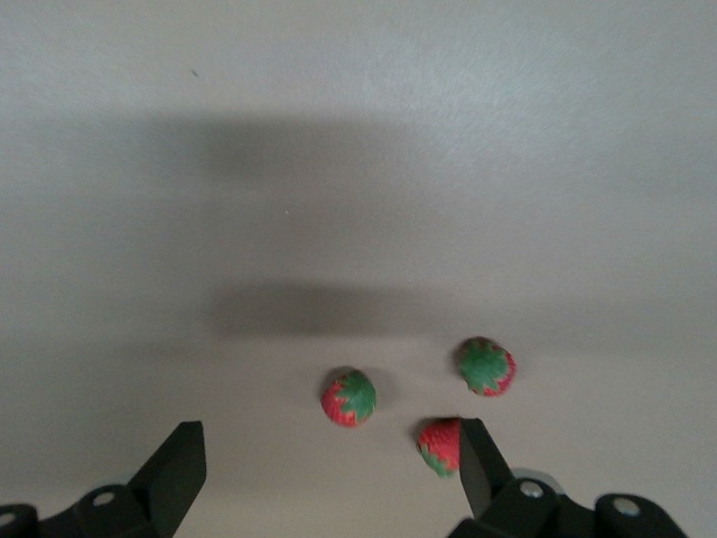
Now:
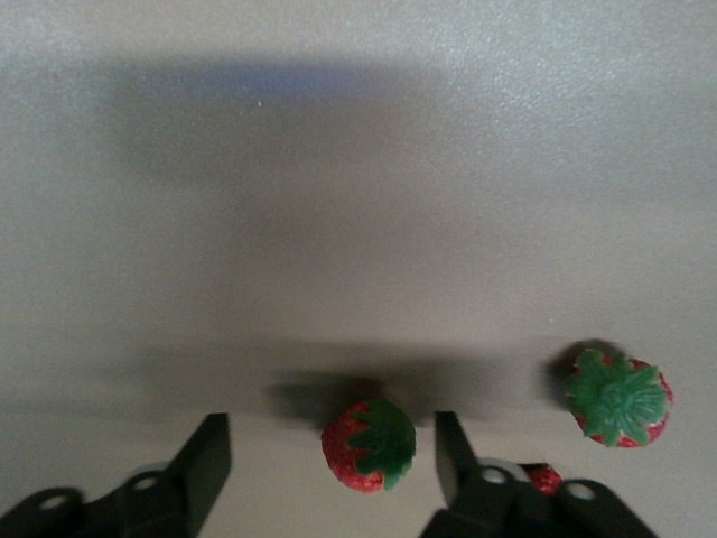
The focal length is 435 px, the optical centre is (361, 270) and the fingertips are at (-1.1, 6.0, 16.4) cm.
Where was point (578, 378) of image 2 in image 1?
[465, 358]
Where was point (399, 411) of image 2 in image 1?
[363, 379]
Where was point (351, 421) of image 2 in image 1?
[334, 383]
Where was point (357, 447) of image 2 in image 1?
[341, 399]
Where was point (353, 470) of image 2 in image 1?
[338, 413]
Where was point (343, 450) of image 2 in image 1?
[332, 401]
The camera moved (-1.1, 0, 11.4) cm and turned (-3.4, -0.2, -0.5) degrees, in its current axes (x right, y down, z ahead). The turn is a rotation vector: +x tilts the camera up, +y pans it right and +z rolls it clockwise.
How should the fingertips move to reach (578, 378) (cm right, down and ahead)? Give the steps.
Match in image 1: (465, 358)
Lens distortion: small
Corrected for the turn = (465, 358) rotated by (3.4, 0.2, 0.5) degrees = (465, 332)
Disparity in x = 465 - 578 = -113 px
Pixels from centre = 465 - 361 = 104 px
Depth = (focal length * move right - pixels from centre * move ahead) / disparity = (435 * (-1.1) - 104 * 11.4) / (-113) = (-478.5 - 1185.6) / (-113) = -1664.1 / (-113) = 14.7 cm
Right of the camera = (x - centre x) * depth / focal length = (578 - 361) * 14.7 / 435 = 7.3 cm
Down from the camera = (y - centre y) * depth / focal length = (378 - 270) * 14.7 / 435 = 3.6 cm
Offset = (right, down, depth) - fingertips = (7.3, 3.6, 14.7) - (-1.1, 6.0, 16.4) = (8.4, -2.4, -1.7) cm
If I closed now, would that point be between the fingertips? no
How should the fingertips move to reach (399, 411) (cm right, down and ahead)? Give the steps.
Match in image 1: (363, 379)
Lens distortion: small
Corrected for the turn = (363, 379) rotated by (3.4, 0.2, 0.5) degrees = (364, 352)
Disparity in y = 352 - 411 = -59 px
Pixels from centre = 352 - 270 = 82 px
Depth = (focal length * move down - pixels from centre * move ahead) / disparity = (435 * 0 - 82 * 11.4) / (-59) = (0 - 934.8) / (-59) = -934.8 / (-59) = 15.8 cm
Right of the camera = (x - centre x) * depth / focal length = (399 - 361) * 15.8 / 435 = 1.4 cm
Down from the camera = (y - centre y) * depth / focal length = (411 - 270) * 15.8 / 435 = 5.1 cm
Offset = (right, down, depth) - fingertips = (1.4, 5.1, 15.8) - (-1.1, 6.0, 16.4) = (2.5, -0.9, -0.6) cm
If I closed now, would that point be between the fingertips? maybe
